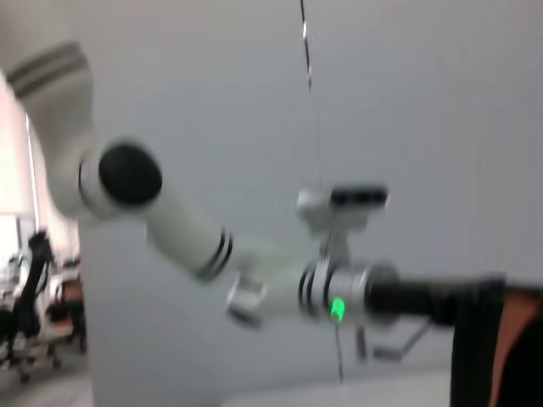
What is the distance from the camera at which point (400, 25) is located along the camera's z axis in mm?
841

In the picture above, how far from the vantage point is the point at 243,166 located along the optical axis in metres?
0.833

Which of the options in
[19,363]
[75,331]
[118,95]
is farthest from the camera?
[75,331]

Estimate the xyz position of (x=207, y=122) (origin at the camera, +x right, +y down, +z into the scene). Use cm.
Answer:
(-11.3, -13.3, 83.2)

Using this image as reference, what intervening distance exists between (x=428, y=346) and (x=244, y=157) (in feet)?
1.406

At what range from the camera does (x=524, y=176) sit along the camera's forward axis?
0.847 meters

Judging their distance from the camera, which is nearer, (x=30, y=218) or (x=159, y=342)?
(x=159, y=342)

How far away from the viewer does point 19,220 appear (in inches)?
191.41

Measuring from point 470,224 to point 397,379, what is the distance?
276 millimetres

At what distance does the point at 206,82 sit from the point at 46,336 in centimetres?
427.0

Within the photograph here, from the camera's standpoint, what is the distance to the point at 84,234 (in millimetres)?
830

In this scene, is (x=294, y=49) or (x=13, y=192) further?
(x=13, y=192)

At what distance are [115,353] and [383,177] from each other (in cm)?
51.6

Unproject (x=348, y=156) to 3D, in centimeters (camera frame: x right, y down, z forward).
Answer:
(11.6, -7.9, 83.8)

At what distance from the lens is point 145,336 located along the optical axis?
32.60 inches

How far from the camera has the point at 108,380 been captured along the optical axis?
2.707ft

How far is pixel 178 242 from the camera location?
49.4cm

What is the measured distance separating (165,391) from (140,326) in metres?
0.110

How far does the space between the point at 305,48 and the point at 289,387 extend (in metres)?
0.547

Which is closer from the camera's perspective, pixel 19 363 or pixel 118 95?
pixel 118 95

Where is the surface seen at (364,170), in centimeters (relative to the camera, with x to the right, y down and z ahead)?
(14.2, -5.7, 83.9)

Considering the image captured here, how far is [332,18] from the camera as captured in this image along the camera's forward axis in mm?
838

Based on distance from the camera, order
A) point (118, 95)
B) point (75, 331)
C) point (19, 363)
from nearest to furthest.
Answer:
point (118, 95) < point (19, 363) < point (75, 331)
